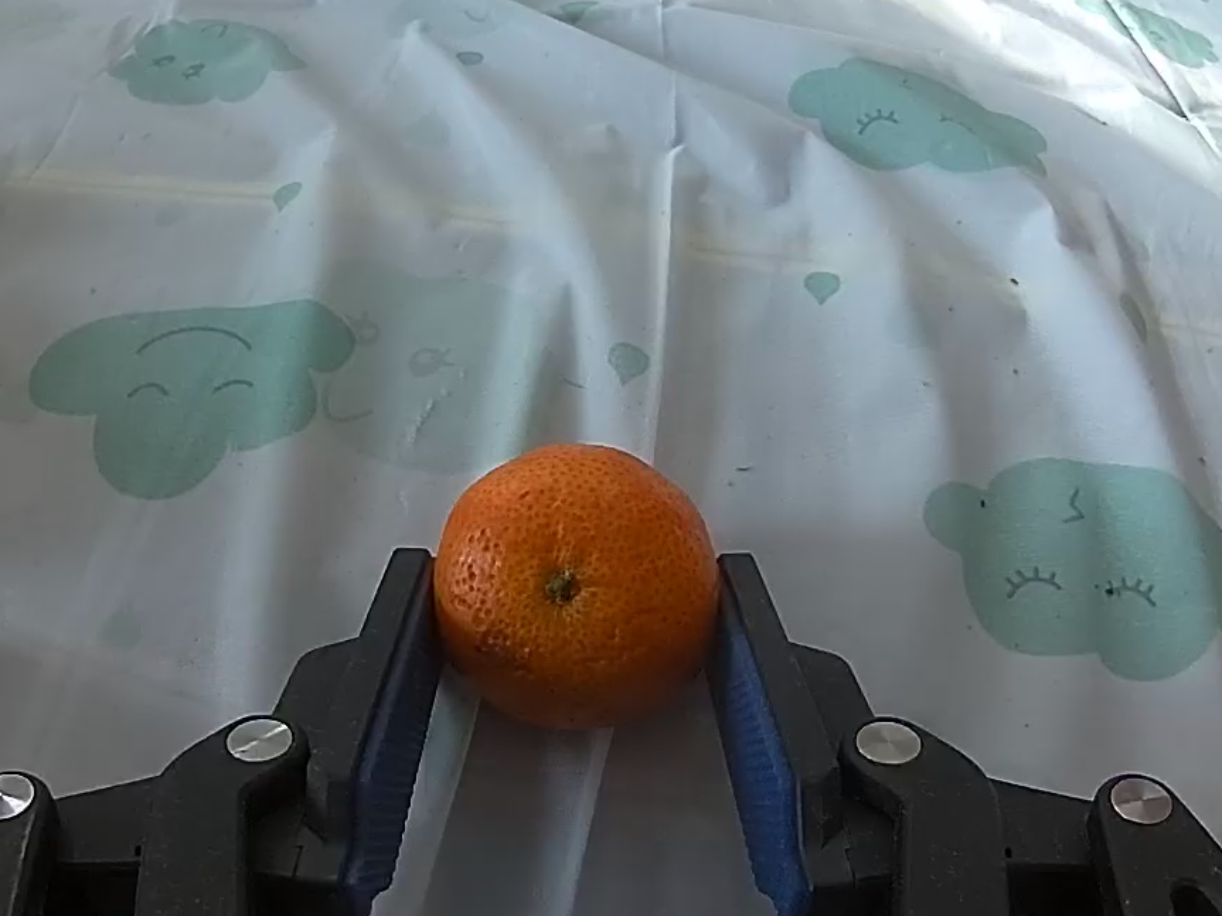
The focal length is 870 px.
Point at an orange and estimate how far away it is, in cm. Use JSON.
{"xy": [575, 582], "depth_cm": 10.2}
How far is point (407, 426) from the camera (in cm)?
14.7
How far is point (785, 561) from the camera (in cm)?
13.2
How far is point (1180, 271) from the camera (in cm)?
17.8
